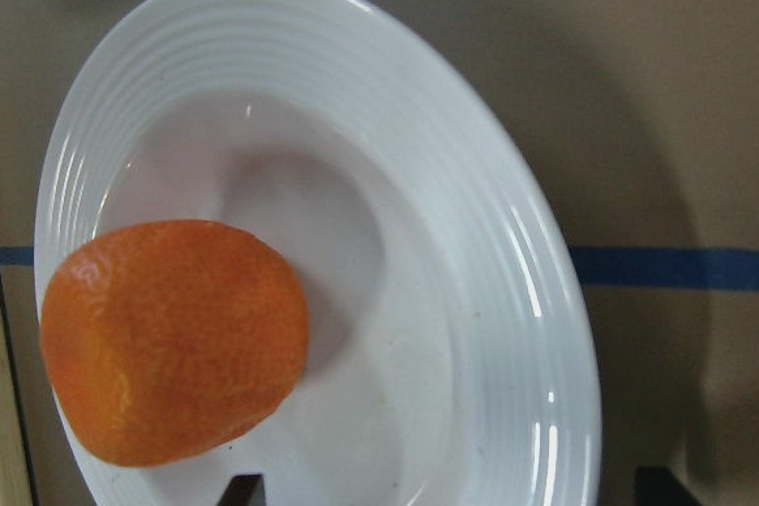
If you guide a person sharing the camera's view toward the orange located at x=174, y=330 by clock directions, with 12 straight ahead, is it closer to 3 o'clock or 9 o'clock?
9 o'clock
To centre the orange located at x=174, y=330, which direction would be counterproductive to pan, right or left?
right
